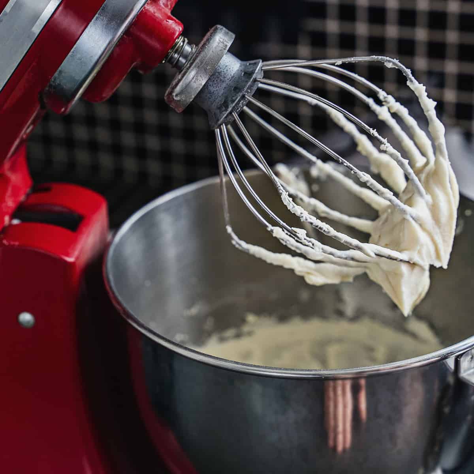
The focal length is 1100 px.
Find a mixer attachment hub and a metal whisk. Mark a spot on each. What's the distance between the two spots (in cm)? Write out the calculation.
Mixer attachment hub: at (212, 77), depth ≈ 54.3 cm
Metal whisk: at (234, 136), depth ≈ 61.0 cm
Difference in the image plane ≈ 2.5 cm
Depth difference = 61.0 − 54.3 = 6.7 cm
Total distance = √(difference in the image plane² + depth difference²) = √(2.5² + 6.7²) = 7.2 cm
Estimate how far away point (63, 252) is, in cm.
60.8
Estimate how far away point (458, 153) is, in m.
0.90
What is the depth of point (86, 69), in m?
0.54
